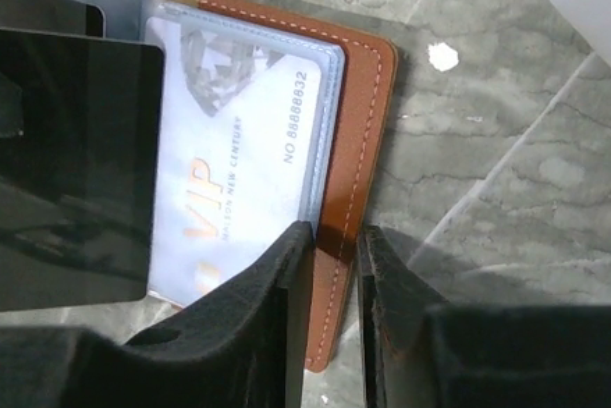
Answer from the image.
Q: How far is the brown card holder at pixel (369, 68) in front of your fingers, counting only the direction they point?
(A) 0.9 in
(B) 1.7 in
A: A
